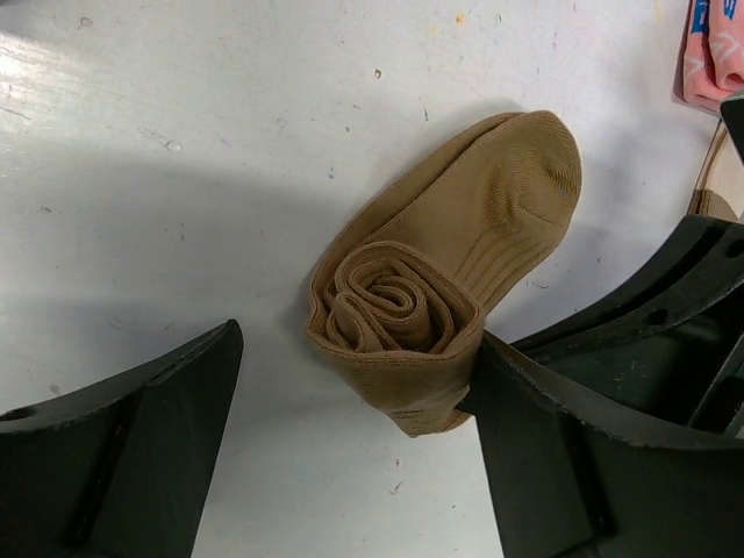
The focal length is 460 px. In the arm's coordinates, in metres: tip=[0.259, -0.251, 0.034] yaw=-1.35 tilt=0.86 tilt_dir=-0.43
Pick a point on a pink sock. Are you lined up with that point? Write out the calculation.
Pink sock: pixel (701, 92)
Where the gripper would land if lowered straight down: (352, 336)
Offset right in the picture ≈ 0.233 m
Offset up in the picture ≈ 0.100 m
Picture right, in the arm's axes = (cos(yaw), sin(yaw)) = (cos(-1.35), sin(-1.35)) = (0.219, -0.976)
Picture up, in the arm's axes = (-sin(yaw), cos(yaw)) = (0.976, 0.219)
Move = offset right * picture right + offset up * picture up = 0.233 * (0.219, -0.976) + 0.100 * (0.976, 0.219) = (0.149, -0.206) m
Goal = tip + move = (0.259, -0.251) + (0.149, -0.206) = (0.408, -0.457) m
Distance to move = sqrt(0.149^2 + (-0.206)^2) = 0.254 m
Lined up (within 0.02 m)? 0.254 >= 0.02, so no
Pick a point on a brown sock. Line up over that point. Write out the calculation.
Brown sock: pixel (407, 285)
Where the gripper would land if lowered straight down: (352, 336)
Offset right in the picture ≈ 0.017 m
Offset up in the picture ≈ 0.017 m
Picture right, in the arm's axes = (cos(yaw), sin(yaw)) = (cos(-1.35), sin(-1.35)) = (0.219, -0.976)
Picture up, in the arm's axes = (-sin(yaw), cos(yaw)) = (0.976, 0.219)
Move = offset right * picture right + offset up * picture up = 0.017 * (0.219, -0.976) + 0.017 * (0.976, 0.219) = (0.020, -0.013) m
Goal = tip + move = (0.259, -0.251) + (0.020, -0.013) = (0.279, -0.264) m
Distance to move = sqrt(0.020^2 + (-0.013)^2) = 0.024 m
Lined up already (within 0.02 m)? 0.024 >= 0.02, so no
